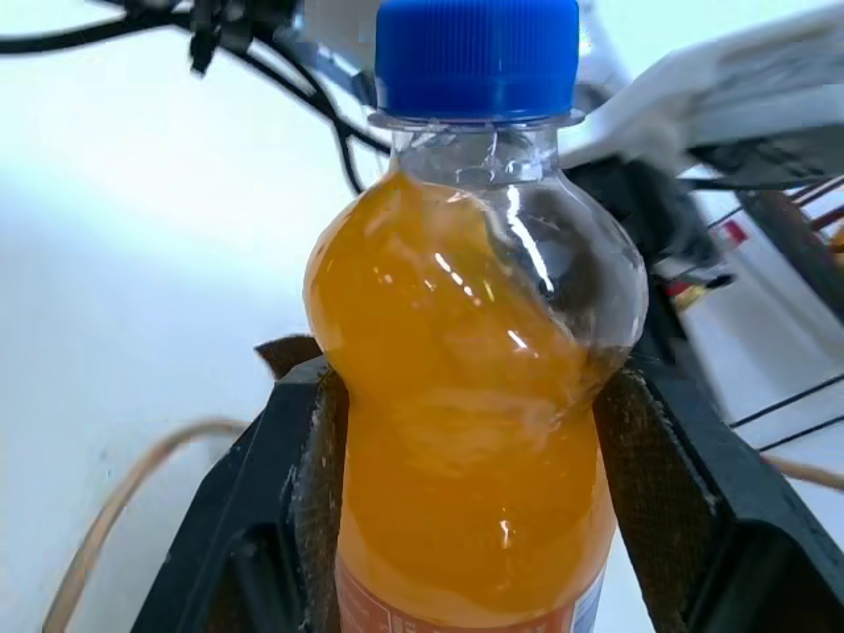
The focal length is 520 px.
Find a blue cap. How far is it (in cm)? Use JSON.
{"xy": [455, 60], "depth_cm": 6.6}
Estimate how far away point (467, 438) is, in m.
0.081
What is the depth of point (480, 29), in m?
0.064
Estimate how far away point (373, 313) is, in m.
0.077
